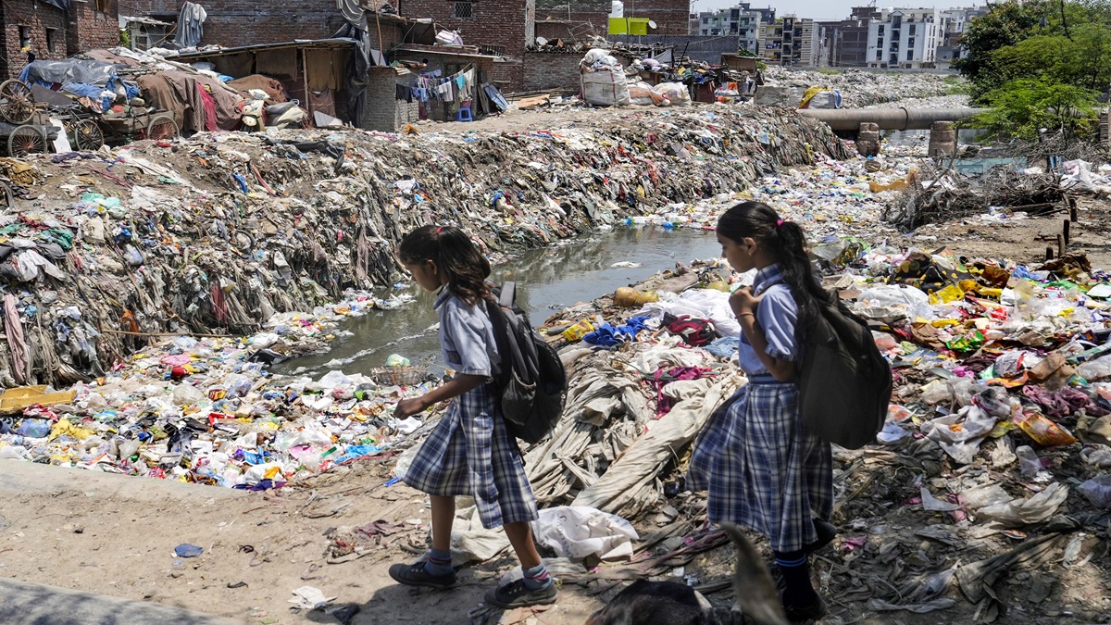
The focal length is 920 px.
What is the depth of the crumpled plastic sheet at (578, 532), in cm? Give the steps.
Edges: (534, 533), (637, 533)
Actual size ≈ 38.0 cm
Apparent size = 637 - 534 = 103 px
Distance = focal length × actual size / apparent size = 920 × 38.0 / 103 = 339.4 cm
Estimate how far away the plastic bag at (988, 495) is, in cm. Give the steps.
Edges: (959, 501), (1006, 491)
Actual size ≈ 17.3 cm
Apparent size = √((1006 - 959)² + (501 - 491)²) = 48 px
Distance = focal length × actual size / apparent size = 920 × 17.3 / 48 = 331.6 cm
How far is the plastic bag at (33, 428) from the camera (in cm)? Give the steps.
Edges: (18, 427), (50, 430)
Actual size ≈ 20.6 cm
Apparent size = √((50 - 18)² + (430 - 427)²) = 32 px
Distance = focal length × actual size / apparent size = 920 × 20.6 / 32 = 592.2 cm
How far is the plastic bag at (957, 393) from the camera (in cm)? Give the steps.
Edges: (923, 386), (979, 392)
Actual size ≈ 26.0 cm
Apparent size = √((979 - 923)² + (392 - 386)²) = 56 px
Distance = focal length × actual size / apparent size = 920 × 26.0 / 56 = 427.1 cm
